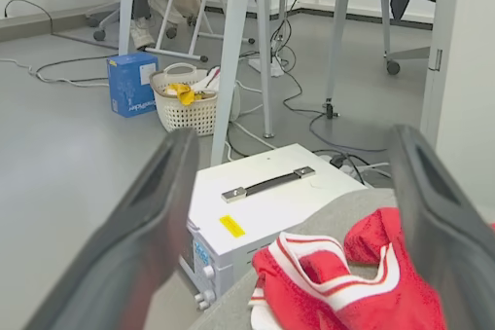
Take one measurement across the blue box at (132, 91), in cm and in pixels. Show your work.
Real size: about 18.7 cm
Edges: (132, 54), (132, 115)
Size in the image = 115 - 54 = 61 px
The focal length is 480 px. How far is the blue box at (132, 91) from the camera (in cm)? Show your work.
Distance from the camera = focal length * real size / size in the image = 480 * 18.7 / 61 = 147.1 cm
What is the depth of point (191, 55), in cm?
198.9
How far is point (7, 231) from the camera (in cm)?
95.6
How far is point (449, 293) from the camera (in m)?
0.075
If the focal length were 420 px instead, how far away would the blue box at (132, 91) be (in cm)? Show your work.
Distance from the camera = focal length * real size / size in the image = 420 * 18.7 / 61 = 128.8 cm
